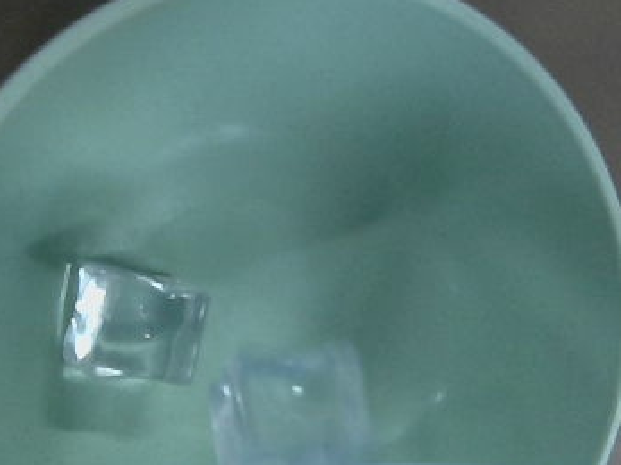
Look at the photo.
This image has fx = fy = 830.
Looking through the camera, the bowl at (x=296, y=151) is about 198 millimeters away.
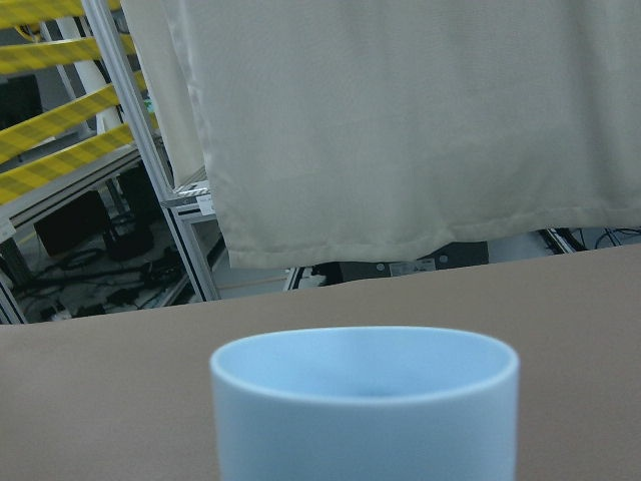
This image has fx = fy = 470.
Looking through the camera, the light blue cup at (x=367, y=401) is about 140 millimeters away.
